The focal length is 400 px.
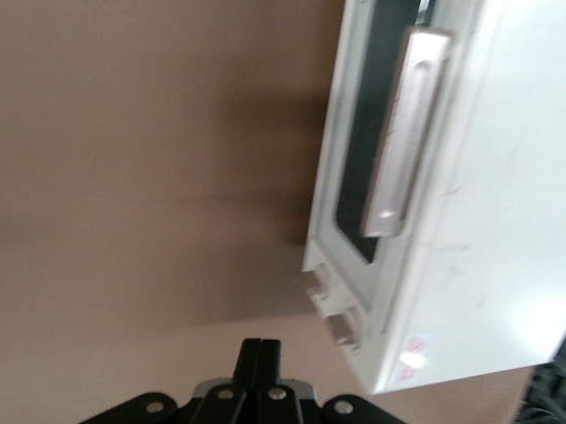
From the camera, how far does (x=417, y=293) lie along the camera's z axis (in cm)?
28.8

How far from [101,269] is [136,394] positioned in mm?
196

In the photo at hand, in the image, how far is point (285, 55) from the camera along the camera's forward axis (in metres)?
0.40

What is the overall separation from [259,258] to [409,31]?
32.1 centimetres

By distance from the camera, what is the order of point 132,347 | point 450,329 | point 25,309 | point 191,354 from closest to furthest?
point 450,329 → point 25,309 → point 132,347 → point 191,354

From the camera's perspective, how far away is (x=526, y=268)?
0.31 meters

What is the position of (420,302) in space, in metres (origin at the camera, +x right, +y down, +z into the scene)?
(0.102, 0.067, 0.293)

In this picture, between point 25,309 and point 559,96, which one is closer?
point 559,96

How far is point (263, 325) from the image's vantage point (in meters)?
0.53

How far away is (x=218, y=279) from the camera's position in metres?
0.48

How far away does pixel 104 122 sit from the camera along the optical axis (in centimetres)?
37.2

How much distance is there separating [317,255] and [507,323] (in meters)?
0.19

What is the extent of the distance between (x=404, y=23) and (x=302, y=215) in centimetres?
24.8

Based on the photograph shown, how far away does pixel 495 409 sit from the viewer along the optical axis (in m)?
0.83

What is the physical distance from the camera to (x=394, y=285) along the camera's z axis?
0.29 meters

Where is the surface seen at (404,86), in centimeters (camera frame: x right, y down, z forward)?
(7.2, -7.4, 23.6)

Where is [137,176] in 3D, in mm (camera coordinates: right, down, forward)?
(-145, -35, 402)

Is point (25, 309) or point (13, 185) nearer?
point (13, 185)

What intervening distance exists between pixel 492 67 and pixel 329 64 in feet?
0.69

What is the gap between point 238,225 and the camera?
459 millimetres

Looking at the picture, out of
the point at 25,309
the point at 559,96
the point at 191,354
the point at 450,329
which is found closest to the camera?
the point at 559,96

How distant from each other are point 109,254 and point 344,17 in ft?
1.10

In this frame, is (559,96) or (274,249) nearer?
(559,96)
